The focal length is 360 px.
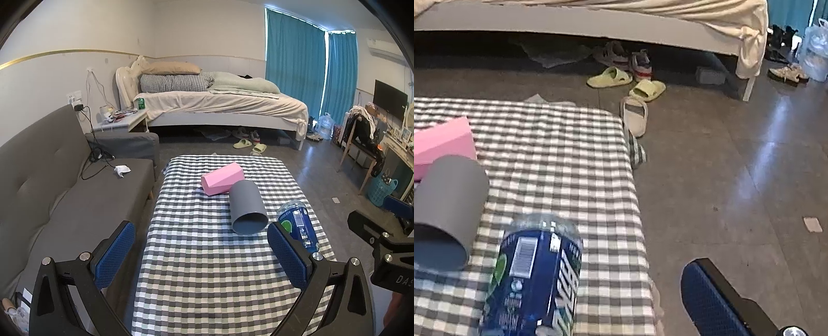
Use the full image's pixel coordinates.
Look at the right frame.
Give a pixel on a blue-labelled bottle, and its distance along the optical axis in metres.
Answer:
[536, 296], 0.232 metres

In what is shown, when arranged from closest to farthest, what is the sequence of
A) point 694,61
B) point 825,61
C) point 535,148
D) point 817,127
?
point 535,148 < point 817,127 < point 694,61 < point 825,61

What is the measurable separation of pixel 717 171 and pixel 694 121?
0.35m

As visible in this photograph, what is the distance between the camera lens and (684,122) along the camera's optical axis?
1.62 metres

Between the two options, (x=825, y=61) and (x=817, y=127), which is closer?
(x=817, y=127)

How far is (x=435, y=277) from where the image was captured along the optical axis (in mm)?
288

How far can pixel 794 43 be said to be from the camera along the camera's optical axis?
10.605ft

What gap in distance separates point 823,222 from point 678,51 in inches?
52.23

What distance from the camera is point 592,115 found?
554 millimetres

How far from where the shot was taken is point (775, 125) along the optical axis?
1.77 metres

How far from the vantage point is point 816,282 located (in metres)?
1.01

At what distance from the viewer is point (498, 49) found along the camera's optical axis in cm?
194.9

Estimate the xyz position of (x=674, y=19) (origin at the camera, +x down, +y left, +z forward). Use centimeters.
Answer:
(-69.7, -28.5, 159.7)

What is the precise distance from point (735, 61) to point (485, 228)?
183.0 centimetres

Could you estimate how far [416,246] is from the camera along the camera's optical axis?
0.29 metres

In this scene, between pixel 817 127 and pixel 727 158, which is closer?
pixel 727 158

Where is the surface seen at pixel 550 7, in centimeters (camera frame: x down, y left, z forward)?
(-73.9, 29.7, 149.7)

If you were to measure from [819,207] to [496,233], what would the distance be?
4.488 ft
